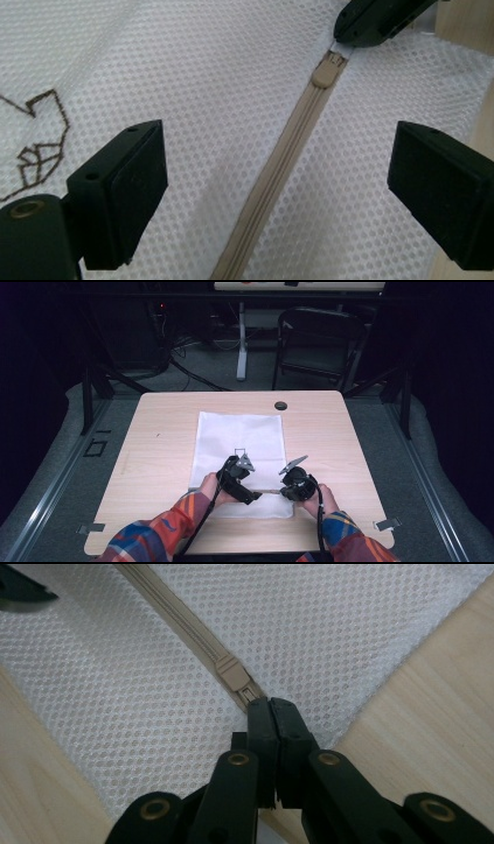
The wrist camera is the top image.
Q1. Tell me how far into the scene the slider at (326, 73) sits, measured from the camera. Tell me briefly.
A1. Close to 0.159 metres.

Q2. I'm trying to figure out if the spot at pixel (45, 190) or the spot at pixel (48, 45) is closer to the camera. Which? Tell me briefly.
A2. Should be the spot at pixel (45, 190).

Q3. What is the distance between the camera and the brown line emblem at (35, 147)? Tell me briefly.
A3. It's roughly 0.143 metres from the lens.

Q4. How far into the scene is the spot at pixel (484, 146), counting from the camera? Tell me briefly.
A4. 0.150 metres or so.

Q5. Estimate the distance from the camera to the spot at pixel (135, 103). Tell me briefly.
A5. I'd say 0.151 metres.

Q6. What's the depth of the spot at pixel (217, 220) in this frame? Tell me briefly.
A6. Its depth is about 0.135 metres.

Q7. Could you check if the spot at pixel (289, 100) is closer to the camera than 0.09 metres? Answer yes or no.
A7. no

